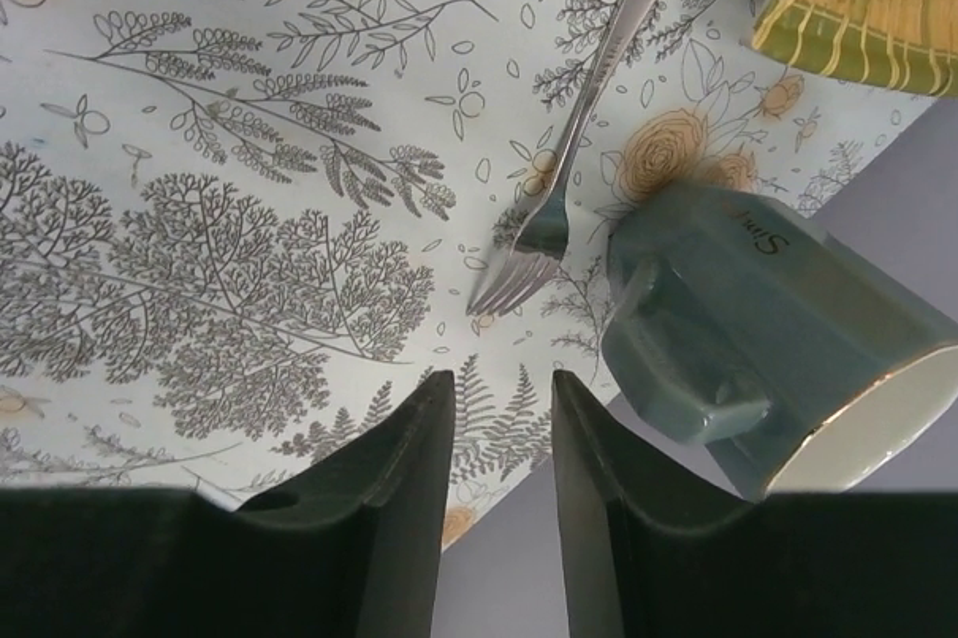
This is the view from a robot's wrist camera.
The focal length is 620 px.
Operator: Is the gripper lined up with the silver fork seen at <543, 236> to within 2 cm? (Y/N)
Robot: N
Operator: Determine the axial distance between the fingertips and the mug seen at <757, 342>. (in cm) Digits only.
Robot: 3
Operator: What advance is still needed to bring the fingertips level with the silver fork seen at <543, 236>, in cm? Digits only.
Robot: 8
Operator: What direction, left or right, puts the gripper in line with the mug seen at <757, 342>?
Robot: right
